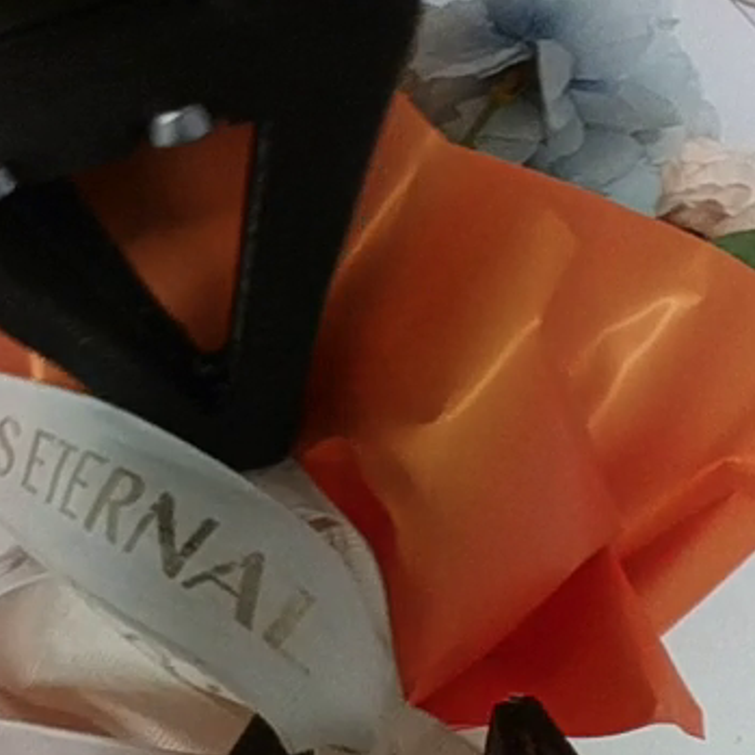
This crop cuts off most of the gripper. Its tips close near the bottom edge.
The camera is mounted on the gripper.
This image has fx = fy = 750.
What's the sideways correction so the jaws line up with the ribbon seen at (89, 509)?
Left by 43 mm
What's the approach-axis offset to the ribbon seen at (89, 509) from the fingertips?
Approximately 11 mm
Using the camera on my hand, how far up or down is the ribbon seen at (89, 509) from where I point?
Up by 29 mm
